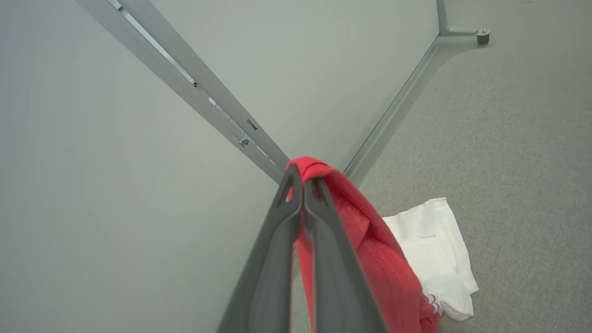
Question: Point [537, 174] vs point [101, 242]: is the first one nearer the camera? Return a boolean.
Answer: true

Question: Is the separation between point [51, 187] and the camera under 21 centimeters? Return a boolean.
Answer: false

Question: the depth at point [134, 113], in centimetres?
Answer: 38 centimeters

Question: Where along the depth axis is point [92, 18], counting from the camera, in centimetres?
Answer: 31 centimeters

